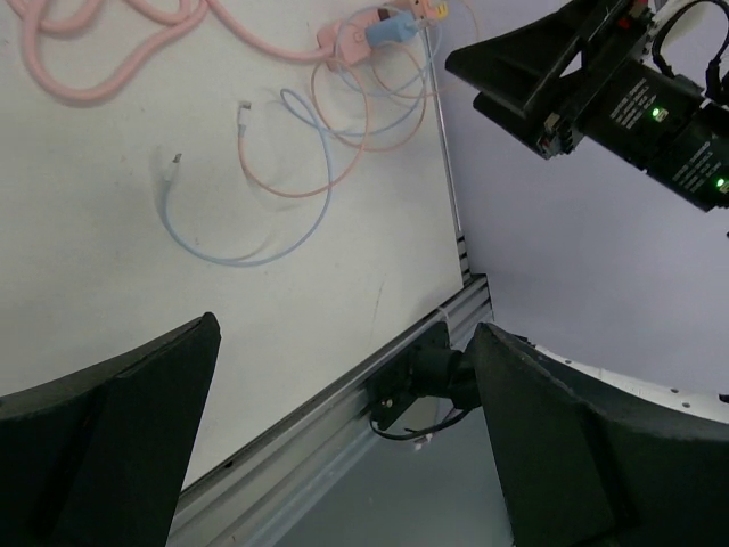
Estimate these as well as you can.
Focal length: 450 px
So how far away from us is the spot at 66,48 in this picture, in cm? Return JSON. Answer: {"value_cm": 28.6}
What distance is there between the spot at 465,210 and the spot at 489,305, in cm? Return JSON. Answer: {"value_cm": 18.5}
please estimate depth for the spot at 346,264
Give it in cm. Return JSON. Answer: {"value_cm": 50.8}
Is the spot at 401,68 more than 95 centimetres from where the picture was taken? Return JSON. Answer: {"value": false}
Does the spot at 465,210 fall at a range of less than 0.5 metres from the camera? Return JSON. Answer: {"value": false}
